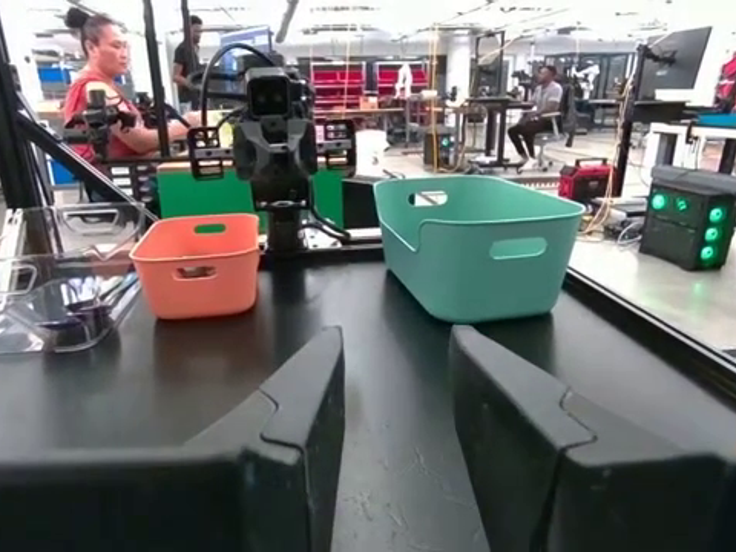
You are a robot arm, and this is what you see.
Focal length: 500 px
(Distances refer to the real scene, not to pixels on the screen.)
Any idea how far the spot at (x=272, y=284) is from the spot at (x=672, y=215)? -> about 323 cm
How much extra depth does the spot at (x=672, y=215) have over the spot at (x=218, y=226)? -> about 246 cm
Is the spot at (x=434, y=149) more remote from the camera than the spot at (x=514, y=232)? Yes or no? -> yes
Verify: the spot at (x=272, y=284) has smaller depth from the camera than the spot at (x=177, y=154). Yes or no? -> yes
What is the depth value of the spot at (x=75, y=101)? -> about 198 cm
